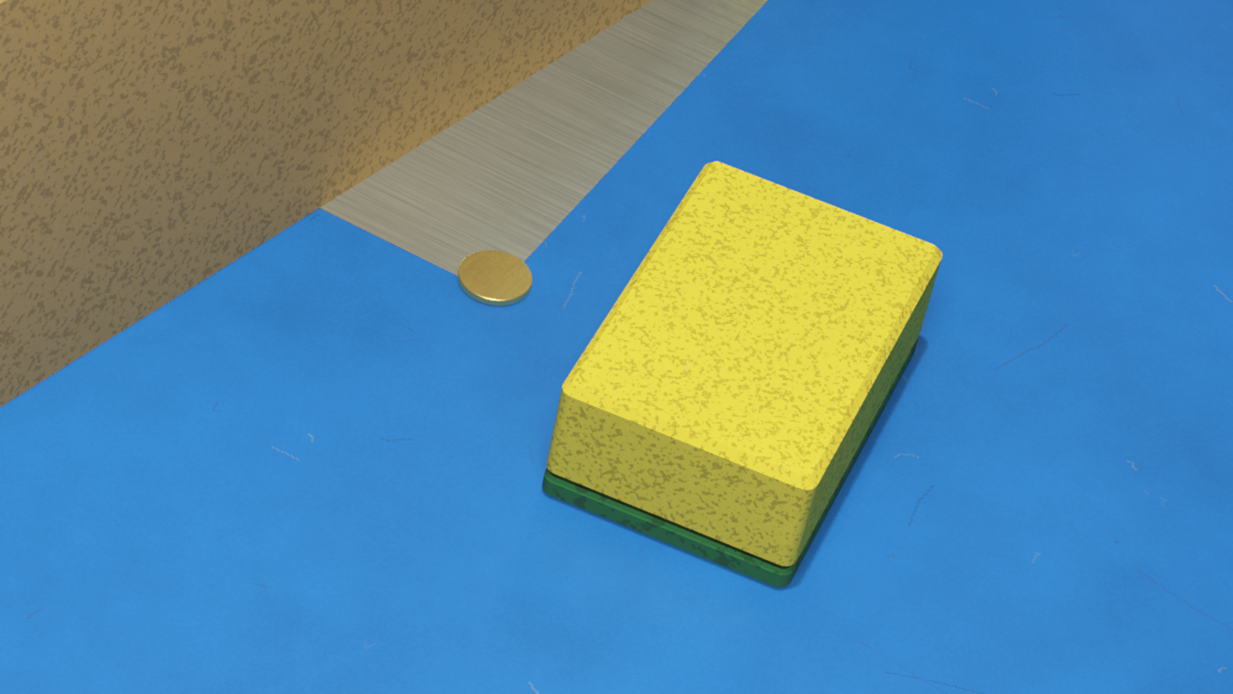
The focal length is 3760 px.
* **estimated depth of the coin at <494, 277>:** 908 mm
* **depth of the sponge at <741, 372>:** 849 mm
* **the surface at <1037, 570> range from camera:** 867 mm
